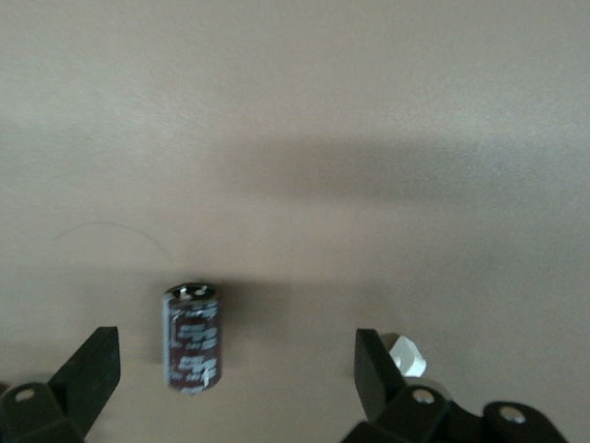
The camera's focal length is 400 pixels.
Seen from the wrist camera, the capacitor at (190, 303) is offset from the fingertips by 2.4 cm left.
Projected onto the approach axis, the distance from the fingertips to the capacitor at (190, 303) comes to 3.0 cm.
